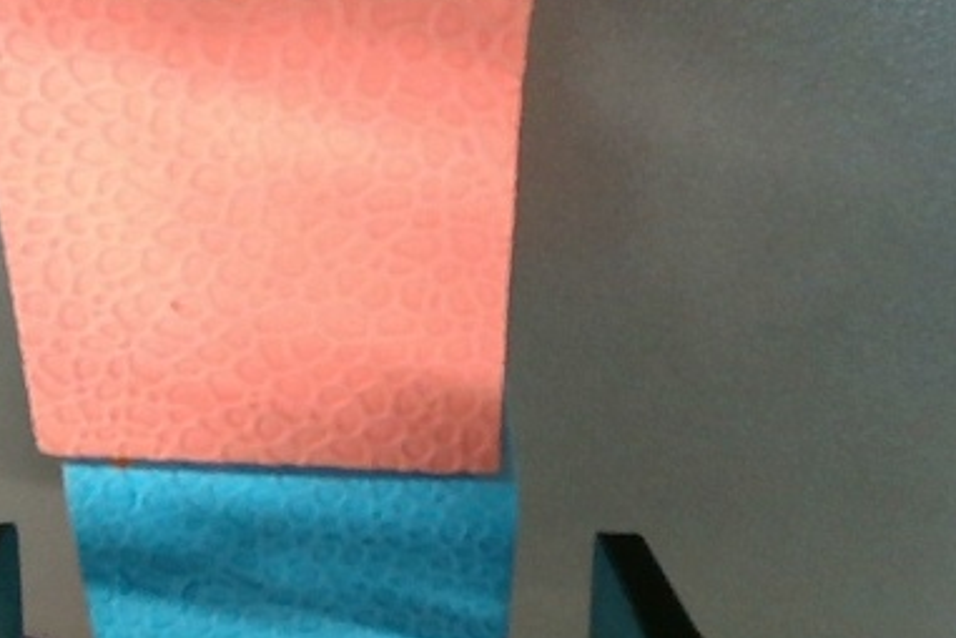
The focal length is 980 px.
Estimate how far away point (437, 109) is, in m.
0.102
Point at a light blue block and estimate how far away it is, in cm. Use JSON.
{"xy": [302, 624], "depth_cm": 13.3}
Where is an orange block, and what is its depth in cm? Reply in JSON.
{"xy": [252, 121], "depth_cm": 10.4}
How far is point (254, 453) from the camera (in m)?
0.122
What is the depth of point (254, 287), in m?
0.112
